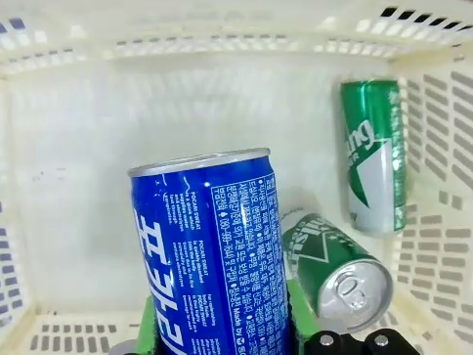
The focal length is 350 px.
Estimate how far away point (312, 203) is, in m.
0.315
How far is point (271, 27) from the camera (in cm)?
19.8
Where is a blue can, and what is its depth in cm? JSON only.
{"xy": [205, 208], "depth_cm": 10.0}
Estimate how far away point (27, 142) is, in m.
0.293
